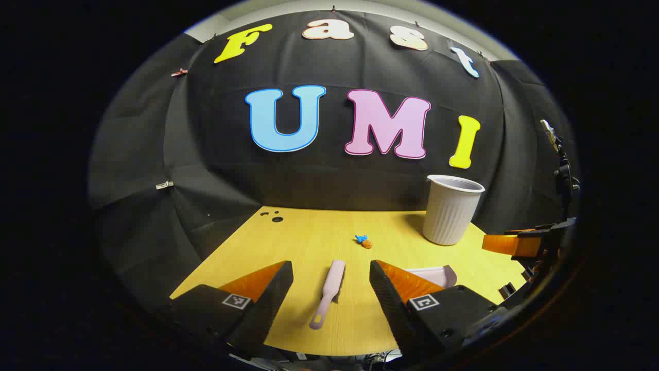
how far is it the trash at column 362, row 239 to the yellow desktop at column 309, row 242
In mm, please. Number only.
189

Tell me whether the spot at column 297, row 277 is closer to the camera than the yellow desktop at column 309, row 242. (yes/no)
yes

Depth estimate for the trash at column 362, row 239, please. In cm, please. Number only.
54.5

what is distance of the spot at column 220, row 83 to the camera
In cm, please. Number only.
49.6

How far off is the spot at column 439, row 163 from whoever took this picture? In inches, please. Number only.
25.2

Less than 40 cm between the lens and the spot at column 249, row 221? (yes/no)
no

